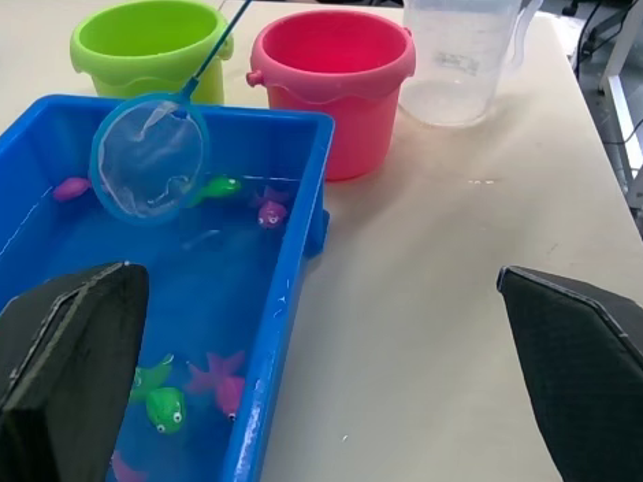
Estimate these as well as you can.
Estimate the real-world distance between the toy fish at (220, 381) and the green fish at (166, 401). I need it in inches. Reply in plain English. The Euclidean distance from the toy fish at (220, 381) to the green fish at (166, 401) measures 1.2 inches.
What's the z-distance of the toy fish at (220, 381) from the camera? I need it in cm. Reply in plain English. The distance between the lens and the toy fish at (220, 381) is 27.9 centimeters.
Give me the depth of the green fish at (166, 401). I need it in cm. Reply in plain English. Relative to the camera, the green fish at (166, 401) sits at a depth of 25.8 centimeters.
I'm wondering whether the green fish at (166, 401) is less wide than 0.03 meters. Yes.
